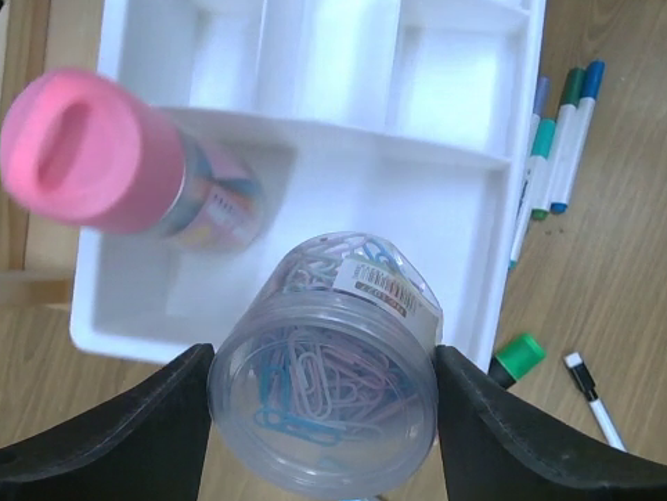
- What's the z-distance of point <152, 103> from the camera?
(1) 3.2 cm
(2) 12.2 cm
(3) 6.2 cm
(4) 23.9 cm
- 4
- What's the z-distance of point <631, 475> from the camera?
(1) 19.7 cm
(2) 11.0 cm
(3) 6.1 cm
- 3
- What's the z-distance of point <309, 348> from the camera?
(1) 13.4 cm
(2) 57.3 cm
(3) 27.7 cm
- 1
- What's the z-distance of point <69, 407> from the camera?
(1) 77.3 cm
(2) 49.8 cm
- 2
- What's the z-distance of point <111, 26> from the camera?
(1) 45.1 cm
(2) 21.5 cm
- 2
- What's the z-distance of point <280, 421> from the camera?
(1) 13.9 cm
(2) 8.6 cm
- 1
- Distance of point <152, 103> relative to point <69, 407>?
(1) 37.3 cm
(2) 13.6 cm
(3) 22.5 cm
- 1
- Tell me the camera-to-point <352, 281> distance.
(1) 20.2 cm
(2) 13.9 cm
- 2
